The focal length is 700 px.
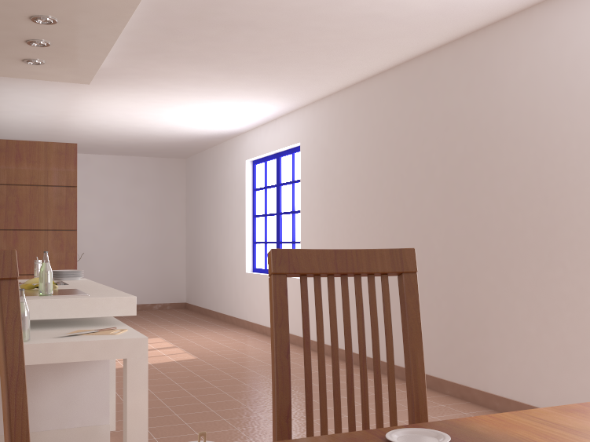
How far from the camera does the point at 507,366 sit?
4344 mm

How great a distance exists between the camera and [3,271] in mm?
1271

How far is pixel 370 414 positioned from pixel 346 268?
10.0 ft

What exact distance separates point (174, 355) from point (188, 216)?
5053 mm

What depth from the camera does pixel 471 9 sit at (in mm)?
4252

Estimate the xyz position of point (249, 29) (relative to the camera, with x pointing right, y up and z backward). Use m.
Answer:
(-0.30, 1.27, -4.67)

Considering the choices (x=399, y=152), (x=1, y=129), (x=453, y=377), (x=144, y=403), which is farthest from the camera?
(x=1, y=129)

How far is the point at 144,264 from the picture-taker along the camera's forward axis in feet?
37.3

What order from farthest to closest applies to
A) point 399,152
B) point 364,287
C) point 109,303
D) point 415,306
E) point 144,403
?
point 364,287 → point 399,152 → point 109,303 → point 144,403 → point 415,306

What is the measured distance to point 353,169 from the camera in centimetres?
625

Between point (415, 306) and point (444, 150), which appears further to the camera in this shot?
point (444, 150)

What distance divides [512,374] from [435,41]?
7.67ft

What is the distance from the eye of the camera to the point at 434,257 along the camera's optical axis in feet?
16.7

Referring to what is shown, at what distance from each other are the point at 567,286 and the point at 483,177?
3.27ft

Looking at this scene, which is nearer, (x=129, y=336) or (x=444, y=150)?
(x=129, y=336)

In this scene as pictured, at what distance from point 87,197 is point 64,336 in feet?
26.8

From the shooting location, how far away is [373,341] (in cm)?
150

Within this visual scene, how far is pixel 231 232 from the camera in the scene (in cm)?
944

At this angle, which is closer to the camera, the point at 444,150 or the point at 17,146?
the point at 444,150

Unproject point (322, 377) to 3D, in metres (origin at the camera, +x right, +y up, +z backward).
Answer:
(0.06, -0.33, -1.46)

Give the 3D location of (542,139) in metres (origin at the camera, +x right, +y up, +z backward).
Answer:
(1.46, 0.48, -4.11)

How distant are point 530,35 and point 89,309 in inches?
118

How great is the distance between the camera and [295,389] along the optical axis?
508cm
